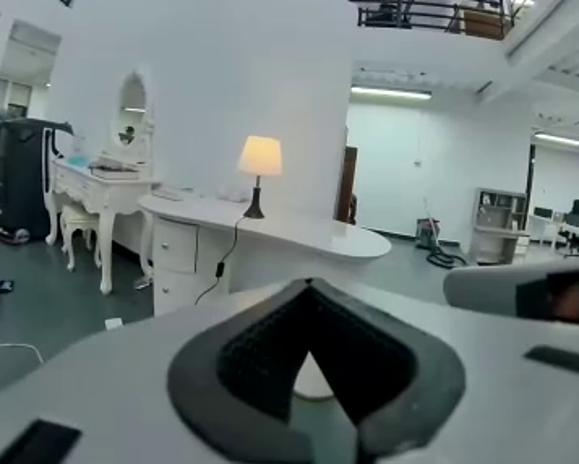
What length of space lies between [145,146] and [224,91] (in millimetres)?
795

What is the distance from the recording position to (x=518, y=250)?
2.97 metres

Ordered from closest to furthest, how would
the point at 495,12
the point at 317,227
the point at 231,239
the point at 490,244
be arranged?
the point at 317,227 < the point at 231,239 < the point at 495,12 < the point at 490,244

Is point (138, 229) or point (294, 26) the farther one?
point (138, 229)

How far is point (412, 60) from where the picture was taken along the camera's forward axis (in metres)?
2.13

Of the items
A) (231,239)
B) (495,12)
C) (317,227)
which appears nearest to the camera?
(317,227)

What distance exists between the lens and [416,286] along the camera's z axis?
7.964 ft

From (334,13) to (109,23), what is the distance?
238.5cm

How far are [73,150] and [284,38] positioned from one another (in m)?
1.97

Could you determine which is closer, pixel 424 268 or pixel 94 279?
pixel 94 279

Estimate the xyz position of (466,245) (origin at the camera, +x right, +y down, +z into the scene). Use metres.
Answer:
(2.790, 0.361, 3.502)

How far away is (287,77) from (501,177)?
381.0cm

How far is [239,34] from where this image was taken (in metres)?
1.25

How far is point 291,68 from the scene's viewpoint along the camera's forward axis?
1.22m

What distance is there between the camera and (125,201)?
1478 mm

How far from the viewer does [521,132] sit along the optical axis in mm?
2751

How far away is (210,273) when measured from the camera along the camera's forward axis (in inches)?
46.40

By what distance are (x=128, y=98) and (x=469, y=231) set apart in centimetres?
473.6

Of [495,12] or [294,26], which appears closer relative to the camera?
[294,26]

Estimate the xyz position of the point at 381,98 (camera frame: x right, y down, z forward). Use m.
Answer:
(1.506, -2.083, 3.362)

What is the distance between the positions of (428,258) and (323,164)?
2540 mm

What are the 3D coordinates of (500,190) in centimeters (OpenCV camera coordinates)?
(324.2, -43.9, 306.0)

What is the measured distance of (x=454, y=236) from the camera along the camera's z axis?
3.53m
